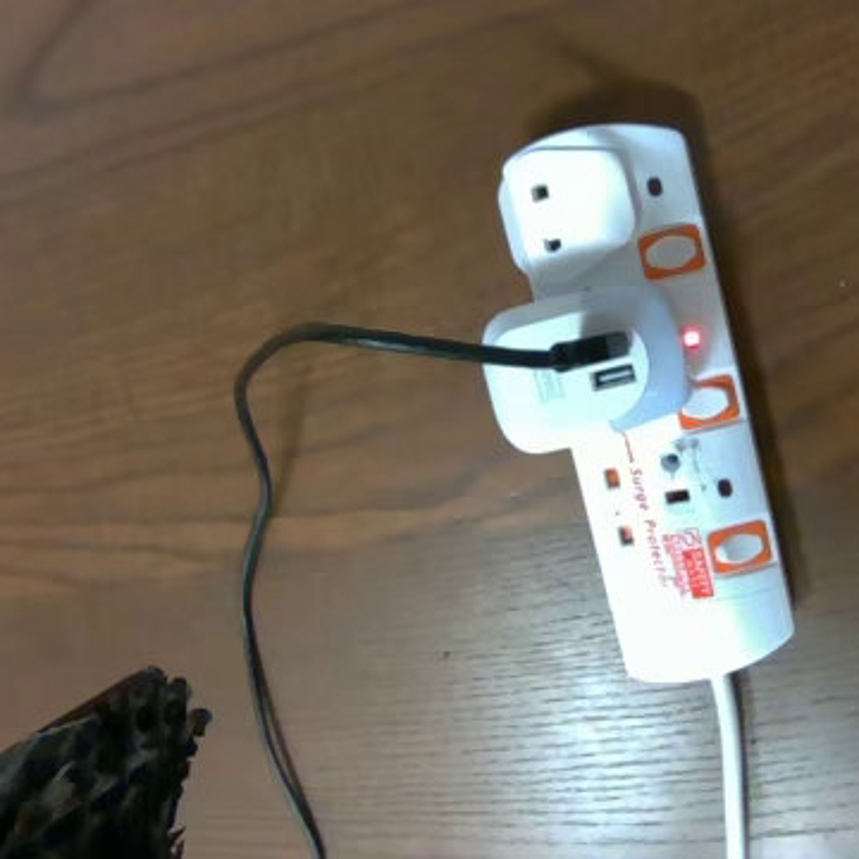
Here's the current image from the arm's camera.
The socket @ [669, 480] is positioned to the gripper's right.
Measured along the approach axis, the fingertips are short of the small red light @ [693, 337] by 18.9 cm.
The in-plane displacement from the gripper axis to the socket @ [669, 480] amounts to 4.5 cm right and 6.4 cm down.
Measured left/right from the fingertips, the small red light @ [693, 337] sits 5.2 cm right.
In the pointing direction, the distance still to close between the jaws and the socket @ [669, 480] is 17.7 cm.
